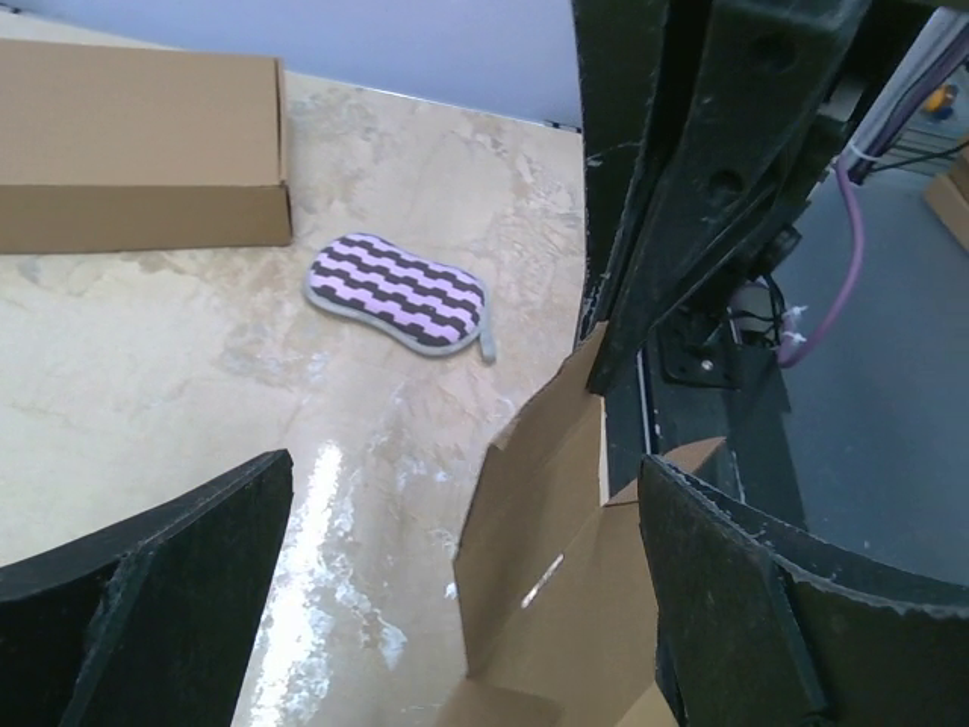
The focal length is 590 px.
fingertips → the box located at <137, 147> (millimetres) = 442
